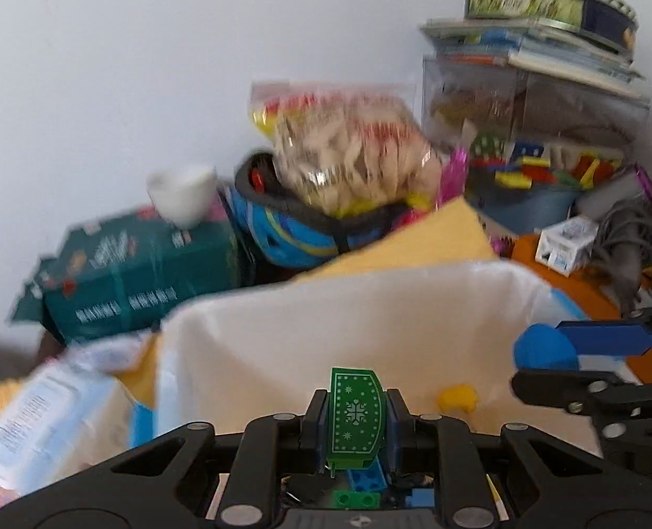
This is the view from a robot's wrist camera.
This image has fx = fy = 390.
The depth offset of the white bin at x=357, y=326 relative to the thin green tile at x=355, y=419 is 16 centimeters.
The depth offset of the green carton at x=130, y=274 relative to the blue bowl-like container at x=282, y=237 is -7 centimeters.
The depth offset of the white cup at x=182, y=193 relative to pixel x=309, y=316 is 19 centimeters.
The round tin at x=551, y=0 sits 33 centimeters from the camera.
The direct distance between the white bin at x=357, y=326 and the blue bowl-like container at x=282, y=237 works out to 23 centimeters.
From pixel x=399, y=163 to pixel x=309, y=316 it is 30 centimeters.
